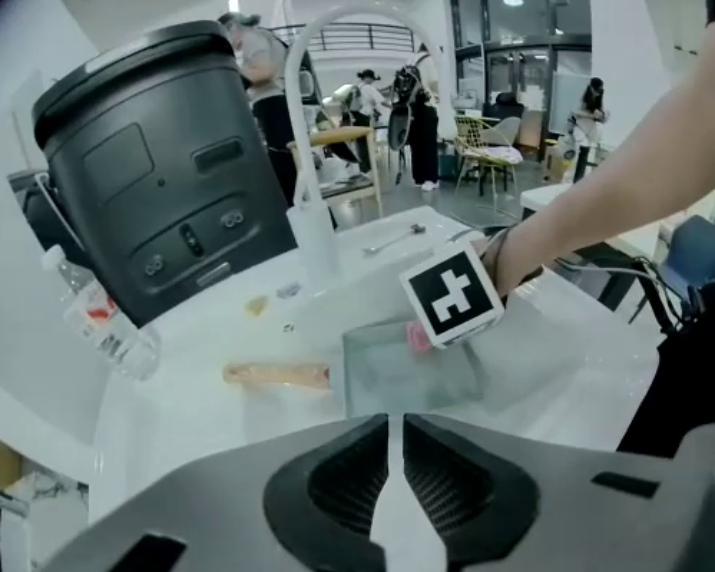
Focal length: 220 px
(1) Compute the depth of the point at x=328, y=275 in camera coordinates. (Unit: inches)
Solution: Approx. 13.6 in
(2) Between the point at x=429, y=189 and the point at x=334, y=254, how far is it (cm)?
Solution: Approx. 226.2 cm
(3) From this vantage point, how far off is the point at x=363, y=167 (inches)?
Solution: Approx. 44.7 in
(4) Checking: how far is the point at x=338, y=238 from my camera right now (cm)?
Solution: Approx. 41.5 cm
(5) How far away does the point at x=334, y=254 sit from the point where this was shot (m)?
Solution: Approx. 0.339 m
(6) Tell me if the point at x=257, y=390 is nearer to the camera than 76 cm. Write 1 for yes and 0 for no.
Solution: 1
